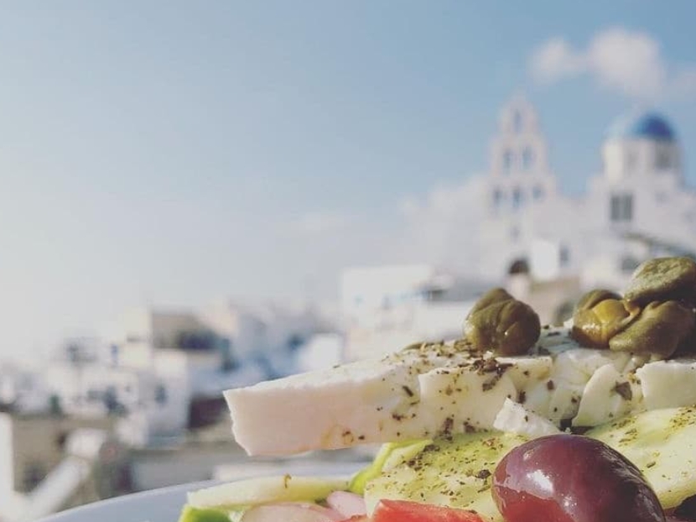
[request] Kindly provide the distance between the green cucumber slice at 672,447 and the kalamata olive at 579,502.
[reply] 33mm
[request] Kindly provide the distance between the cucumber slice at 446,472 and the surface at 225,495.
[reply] 60mm
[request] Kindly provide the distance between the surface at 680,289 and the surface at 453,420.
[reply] 50mm
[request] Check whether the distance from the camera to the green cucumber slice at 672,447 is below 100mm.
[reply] No
